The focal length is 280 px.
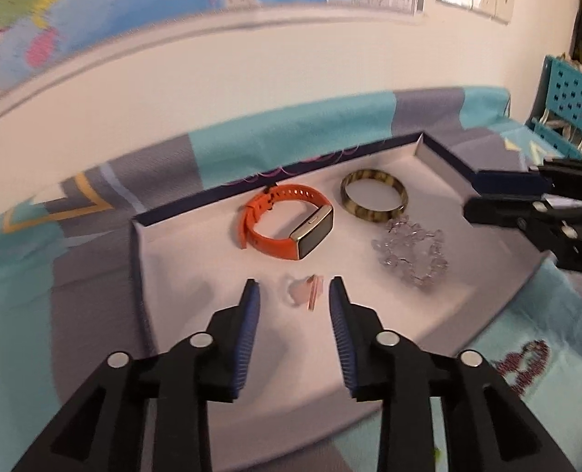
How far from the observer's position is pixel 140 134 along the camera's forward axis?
0.754 ft

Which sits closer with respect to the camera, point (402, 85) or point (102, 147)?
point (102, 147)

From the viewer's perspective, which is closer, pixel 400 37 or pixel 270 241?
pixel 270 241

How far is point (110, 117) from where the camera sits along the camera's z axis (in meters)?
0.203

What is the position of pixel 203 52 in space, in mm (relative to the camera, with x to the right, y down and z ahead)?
(-80, -162, 205)

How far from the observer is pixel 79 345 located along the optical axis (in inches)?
6.01

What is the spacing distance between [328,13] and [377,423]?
13.66 inches

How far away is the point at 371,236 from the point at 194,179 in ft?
0.578

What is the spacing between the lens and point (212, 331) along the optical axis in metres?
0.089

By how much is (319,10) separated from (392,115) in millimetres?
166

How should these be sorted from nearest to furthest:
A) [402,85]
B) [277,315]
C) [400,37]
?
[277,315] → [400,37] → [402,85]

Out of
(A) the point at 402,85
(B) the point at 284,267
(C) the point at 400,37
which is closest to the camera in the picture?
(B) the point at 284,267

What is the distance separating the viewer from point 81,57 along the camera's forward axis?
153mm

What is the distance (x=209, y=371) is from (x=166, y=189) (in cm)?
22.9

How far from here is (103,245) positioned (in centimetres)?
21.2

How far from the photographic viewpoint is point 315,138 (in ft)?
0.968

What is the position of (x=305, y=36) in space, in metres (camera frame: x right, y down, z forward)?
(0.015, -0.199, 0.232)

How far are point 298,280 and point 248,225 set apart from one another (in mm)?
53

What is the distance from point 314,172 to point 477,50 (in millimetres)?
401

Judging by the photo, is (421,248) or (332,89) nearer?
(421,248)

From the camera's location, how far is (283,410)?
0.138 m

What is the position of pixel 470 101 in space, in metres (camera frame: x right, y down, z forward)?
(0.310, -0.226, 0.372)

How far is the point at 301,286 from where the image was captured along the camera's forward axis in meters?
0.187
